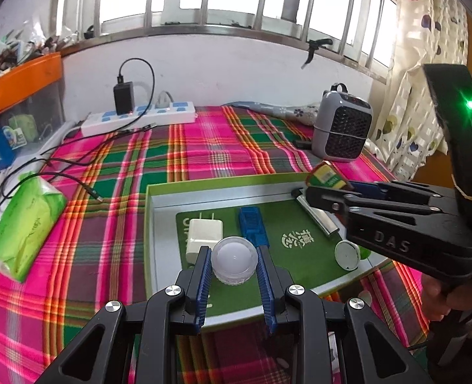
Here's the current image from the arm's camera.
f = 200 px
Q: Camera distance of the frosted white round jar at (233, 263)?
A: 109 mm
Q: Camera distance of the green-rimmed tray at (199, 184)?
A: 217 mm
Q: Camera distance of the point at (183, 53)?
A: 400 mm
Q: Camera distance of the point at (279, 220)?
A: 230 mm
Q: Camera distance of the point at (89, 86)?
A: 376 mm
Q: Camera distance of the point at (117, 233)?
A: 189 mm
